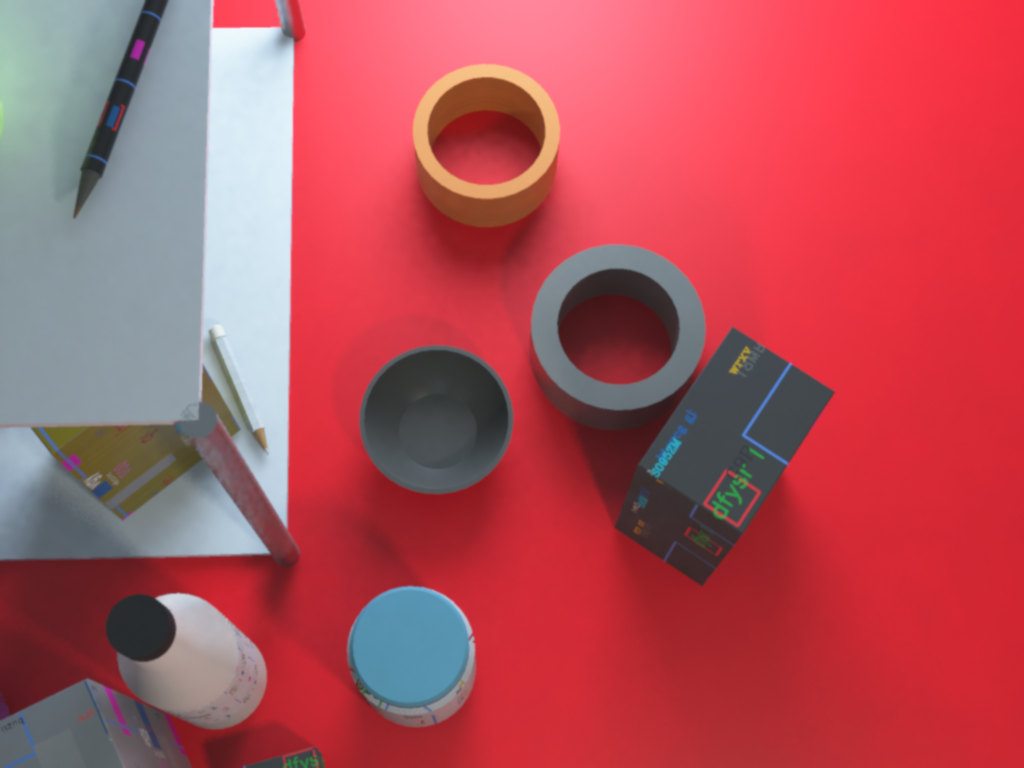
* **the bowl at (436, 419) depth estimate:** 1.021 metres
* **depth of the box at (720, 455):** 0.849 metres
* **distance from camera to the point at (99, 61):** 0.742 metres
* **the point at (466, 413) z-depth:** 1.022 metres
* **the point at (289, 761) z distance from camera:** 0.922 metres
